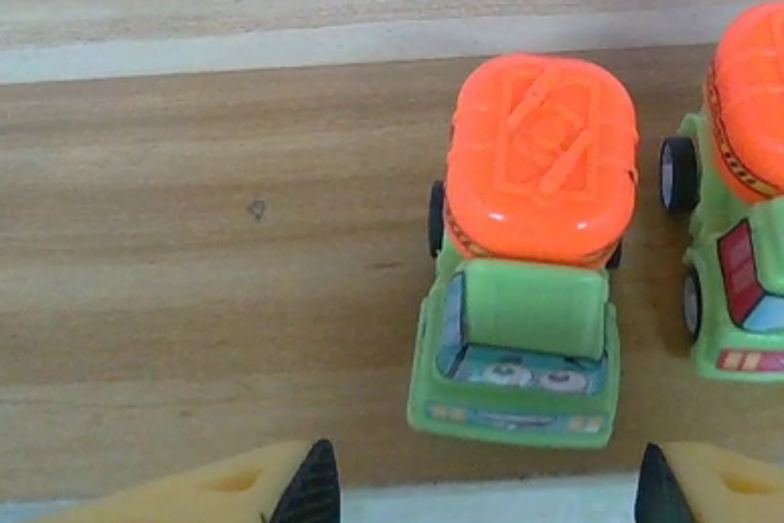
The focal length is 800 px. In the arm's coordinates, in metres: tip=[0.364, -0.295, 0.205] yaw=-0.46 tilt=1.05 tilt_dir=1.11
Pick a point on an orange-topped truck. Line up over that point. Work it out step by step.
Orange-topped truck: pixel (527, 256)
Spot straight below the gripper: (488, 475)
Offset right in the image ≈ 0.005 m
Offset up in the image ≈ 0.021 m
Image right, in the arm's axes = (cos(yaw), sin(yaw)) = (cos(-0.46), sin(-0.46)) = (0.896, -0.444)
Image up, in the arm's axes = (-sin(yaw), cos(yaw)) = (0.444, 0.896)
Move = offset right × image right + offset up × image up = 0.005 × (0.896, -0.444) + 0.021 × (0.444, 0.896) = (0.014, 0.017) m
Goal = tip + move = (0.364, -0.295) + (0.014, 0.017) = (0.378, -0.278) m
Length of the move = √(0.014² + 0.017²) = 0.022 m
Lined up before moving (within 0.02 m)? 0.022 ≥ 0.02, so no
